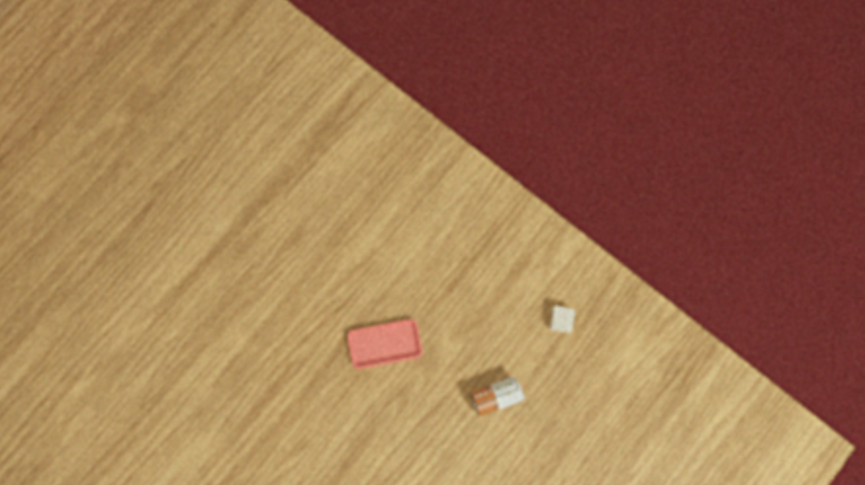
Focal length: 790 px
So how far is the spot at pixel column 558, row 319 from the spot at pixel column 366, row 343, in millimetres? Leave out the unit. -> 253
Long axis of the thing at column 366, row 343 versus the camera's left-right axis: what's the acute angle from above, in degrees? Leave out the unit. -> 11
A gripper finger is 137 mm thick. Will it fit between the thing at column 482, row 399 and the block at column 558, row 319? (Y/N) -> N
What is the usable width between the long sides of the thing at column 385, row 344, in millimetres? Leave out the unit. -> 45
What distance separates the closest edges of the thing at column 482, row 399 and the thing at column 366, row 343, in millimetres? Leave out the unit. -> 79
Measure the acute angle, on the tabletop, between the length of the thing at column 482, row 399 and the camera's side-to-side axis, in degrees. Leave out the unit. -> 22
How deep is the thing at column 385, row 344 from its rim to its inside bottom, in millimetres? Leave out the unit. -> 8
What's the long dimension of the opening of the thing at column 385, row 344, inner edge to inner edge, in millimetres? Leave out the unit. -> 87
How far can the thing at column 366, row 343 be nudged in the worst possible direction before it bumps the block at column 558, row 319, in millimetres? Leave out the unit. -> 171
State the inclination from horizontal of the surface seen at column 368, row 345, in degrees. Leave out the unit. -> 0
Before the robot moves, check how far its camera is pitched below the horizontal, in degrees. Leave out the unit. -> 77
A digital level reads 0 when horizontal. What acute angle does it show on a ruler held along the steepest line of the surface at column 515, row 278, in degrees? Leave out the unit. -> 0
